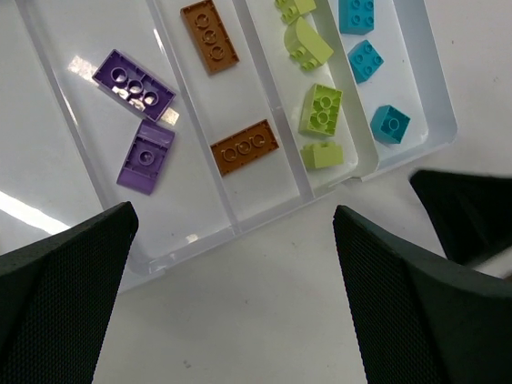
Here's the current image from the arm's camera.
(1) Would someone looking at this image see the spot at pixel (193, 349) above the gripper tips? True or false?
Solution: False
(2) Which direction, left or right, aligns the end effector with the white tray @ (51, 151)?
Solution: left
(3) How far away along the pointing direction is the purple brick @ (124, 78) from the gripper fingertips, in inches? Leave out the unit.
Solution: 6.6
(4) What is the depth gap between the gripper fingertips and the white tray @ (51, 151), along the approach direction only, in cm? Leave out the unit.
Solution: 12.5
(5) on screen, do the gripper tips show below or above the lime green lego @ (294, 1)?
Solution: Below
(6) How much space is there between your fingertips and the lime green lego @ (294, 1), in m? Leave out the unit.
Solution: 0.262
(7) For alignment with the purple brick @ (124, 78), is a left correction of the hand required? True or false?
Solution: True
